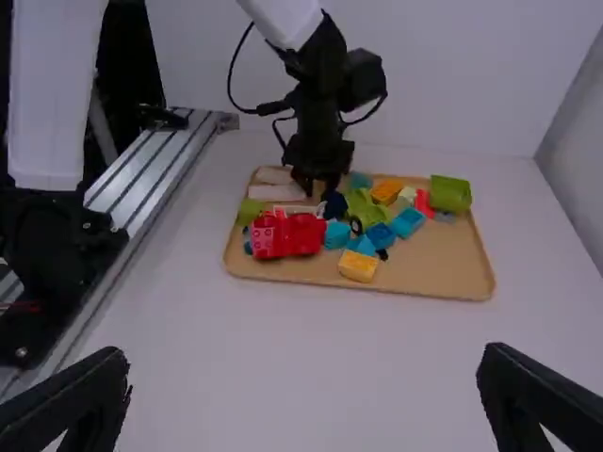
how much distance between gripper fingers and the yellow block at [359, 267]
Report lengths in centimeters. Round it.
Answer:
41 cm.
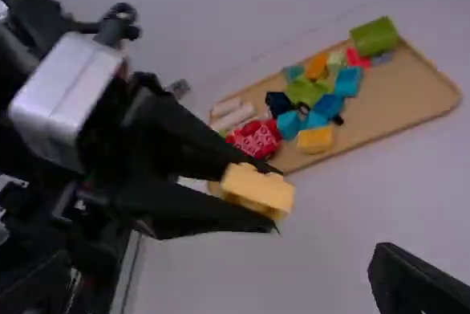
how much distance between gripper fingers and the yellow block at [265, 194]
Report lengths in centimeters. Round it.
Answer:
6 cm.
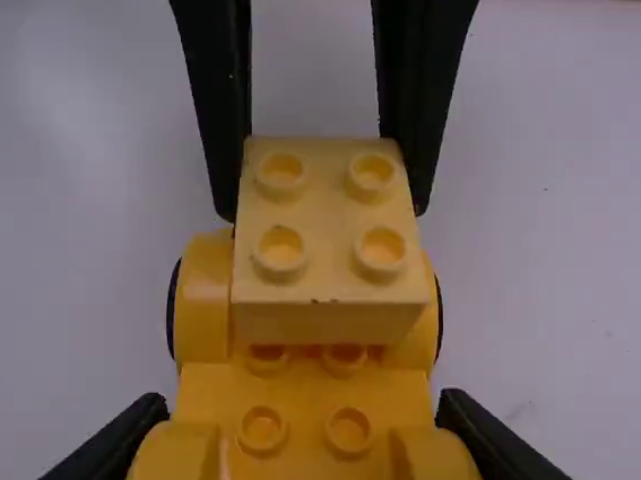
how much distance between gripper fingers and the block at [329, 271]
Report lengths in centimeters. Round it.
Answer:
4 cm.
